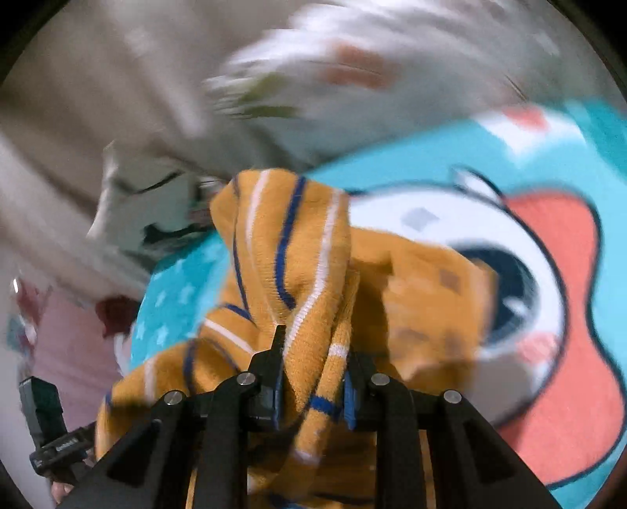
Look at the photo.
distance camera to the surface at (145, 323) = 50 centimetres
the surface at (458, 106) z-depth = 20 centimetres
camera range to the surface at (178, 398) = 7 centimetres
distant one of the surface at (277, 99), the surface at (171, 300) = The surface at (171, 300)
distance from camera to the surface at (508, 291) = 13 centimetres
